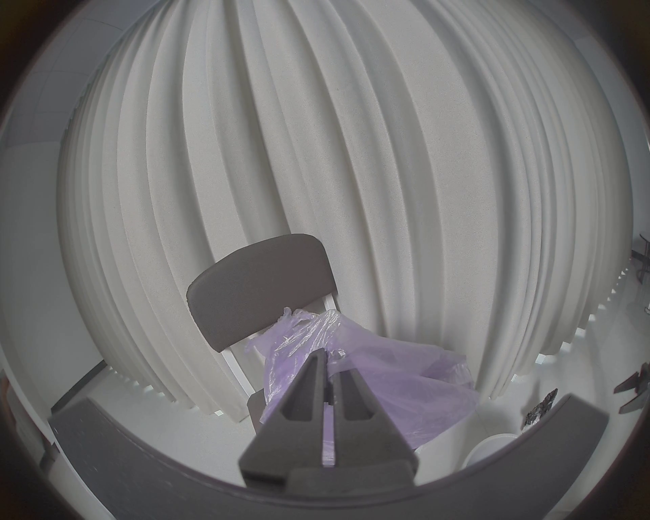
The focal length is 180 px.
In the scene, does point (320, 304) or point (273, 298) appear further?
point (320, 304)

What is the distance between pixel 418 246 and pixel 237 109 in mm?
607

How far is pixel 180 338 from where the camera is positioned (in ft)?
1.68

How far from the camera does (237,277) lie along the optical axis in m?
0.39

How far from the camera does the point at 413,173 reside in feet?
1.02

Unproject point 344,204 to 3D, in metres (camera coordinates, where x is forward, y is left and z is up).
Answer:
(0.406, -0.046, 0.132)

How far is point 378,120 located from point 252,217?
0.38 metres

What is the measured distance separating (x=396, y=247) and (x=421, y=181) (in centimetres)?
15.6

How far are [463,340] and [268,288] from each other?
587 mm

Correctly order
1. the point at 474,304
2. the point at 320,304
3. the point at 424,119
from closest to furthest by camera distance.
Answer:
the point at 424,119
the point at 474,304
the point at 320,304

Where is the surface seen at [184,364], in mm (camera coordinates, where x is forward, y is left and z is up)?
(535, 579, -429)

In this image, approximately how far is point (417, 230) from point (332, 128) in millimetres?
311

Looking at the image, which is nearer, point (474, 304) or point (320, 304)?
point (474, 304)

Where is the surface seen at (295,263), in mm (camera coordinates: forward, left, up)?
(469, 80, -10)

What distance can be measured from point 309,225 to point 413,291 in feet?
1.06

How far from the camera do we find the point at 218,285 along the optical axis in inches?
14.49

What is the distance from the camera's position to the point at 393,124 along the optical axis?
27.5cm

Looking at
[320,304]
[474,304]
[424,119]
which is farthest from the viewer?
[320,304]

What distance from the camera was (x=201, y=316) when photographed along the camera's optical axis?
0.34 m

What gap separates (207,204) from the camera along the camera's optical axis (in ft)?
1.46

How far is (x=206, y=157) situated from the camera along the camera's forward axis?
0.40 m

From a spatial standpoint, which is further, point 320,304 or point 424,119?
point 320,304

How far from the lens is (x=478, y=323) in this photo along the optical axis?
0.38 m
